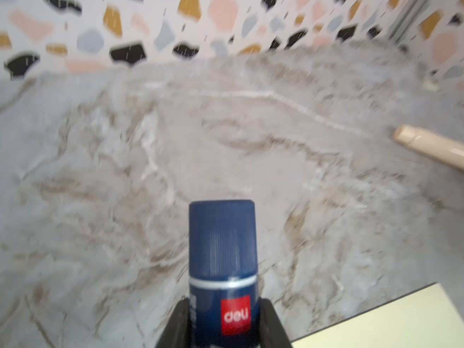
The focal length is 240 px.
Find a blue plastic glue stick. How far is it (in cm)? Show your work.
Position in the image: (223, 255)
Endpoints: (190, 292), (257, 290)
Size in the image = √((257 − 190)² + (292 − 290)²) = 67 px
Actual size ≈ 2.2 cm
Depth = focal length × actual size / size in the image = 240 × 2.2 / 67 = 7.9 cm
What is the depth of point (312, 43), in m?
0.550
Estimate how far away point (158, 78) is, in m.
0.386
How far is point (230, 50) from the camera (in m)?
0.476
